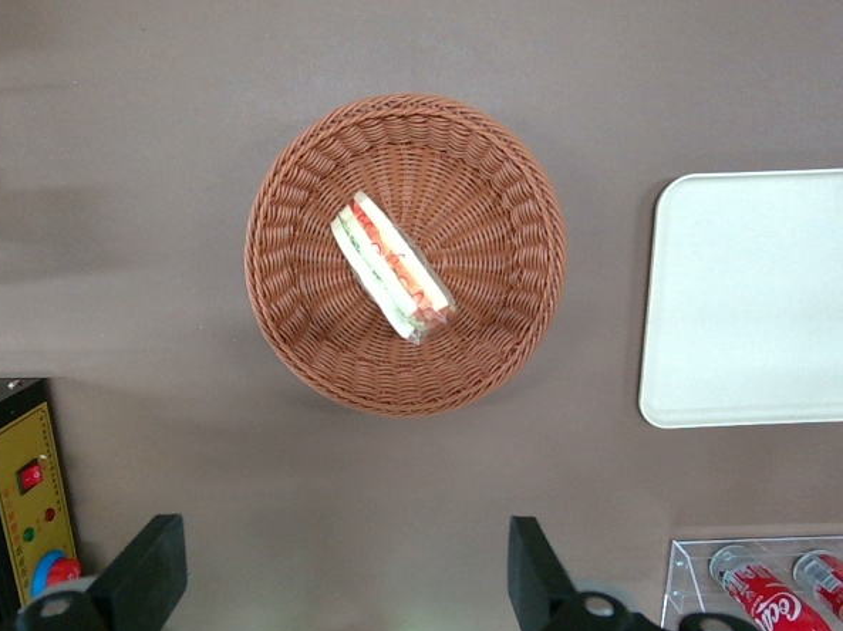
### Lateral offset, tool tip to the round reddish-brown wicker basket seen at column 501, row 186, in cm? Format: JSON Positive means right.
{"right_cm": 11.7}

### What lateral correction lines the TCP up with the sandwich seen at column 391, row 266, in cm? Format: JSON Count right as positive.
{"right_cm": 1.4}

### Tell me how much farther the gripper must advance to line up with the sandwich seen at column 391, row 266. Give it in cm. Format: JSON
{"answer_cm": 31.8}

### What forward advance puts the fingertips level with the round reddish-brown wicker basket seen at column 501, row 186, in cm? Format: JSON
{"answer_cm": 38.3}

